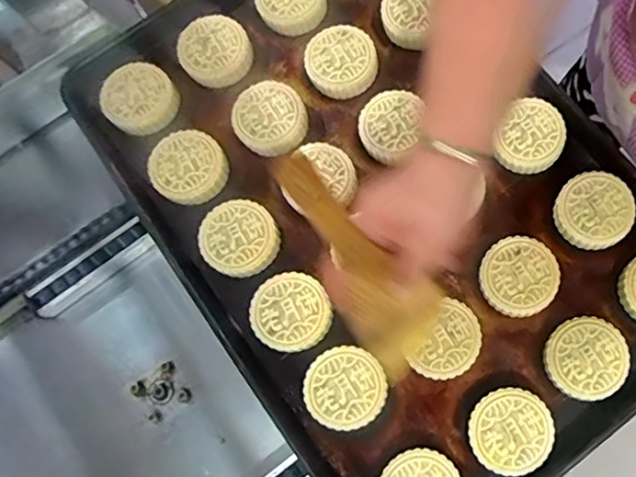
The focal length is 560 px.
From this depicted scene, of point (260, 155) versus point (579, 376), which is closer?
point (579, 376)

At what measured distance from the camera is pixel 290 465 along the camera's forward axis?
0.507 metres

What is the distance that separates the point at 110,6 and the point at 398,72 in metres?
0.503

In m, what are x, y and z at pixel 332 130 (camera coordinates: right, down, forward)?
(0.018, -0.110, 0.577)

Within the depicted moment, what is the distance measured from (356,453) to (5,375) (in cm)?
36.8

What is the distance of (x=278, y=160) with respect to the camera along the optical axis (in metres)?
0.591

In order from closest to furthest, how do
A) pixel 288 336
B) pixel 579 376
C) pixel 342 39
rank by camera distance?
pixel 579 376
pixel 288 336
pixel 342 39

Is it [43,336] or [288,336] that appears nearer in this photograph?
[288,336]

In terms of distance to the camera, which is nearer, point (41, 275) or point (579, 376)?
point (579, 376)

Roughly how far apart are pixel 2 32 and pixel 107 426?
18.21 inches

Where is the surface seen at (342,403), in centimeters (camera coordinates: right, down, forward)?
(2.3, 14.2, 48.2)

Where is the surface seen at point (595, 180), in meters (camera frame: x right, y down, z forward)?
(0.259, -0.055, 0.484)

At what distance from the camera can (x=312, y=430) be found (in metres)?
0.508

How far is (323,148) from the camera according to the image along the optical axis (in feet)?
1.809

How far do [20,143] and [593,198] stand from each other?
604mm

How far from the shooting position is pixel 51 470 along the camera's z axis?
586 millimetres

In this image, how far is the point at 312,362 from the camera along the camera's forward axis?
1.646ft

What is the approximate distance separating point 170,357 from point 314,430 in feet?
0.562

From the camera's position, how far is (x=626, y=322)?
1.533 ft

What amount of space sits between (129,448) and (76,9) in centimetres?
49.5

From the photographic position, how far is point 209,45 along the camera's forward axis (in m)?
0.603

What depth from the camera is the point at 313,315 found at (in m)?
0.512

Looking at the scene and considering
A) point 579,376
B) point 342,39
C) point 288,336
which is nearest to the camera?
point 579,376
